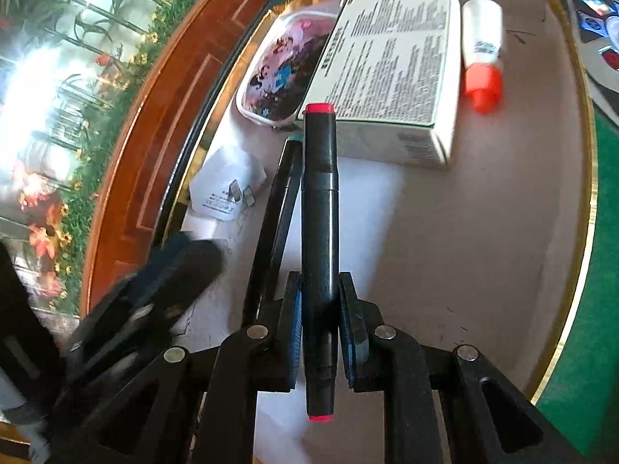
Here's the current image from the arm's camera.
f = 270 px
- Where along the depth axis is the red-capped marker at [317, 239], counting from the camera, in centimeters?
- Roughly 10.1 cm from the viewpoint.
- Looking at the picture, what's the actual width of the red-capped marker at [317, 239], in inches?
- Roughly 0.6 in.
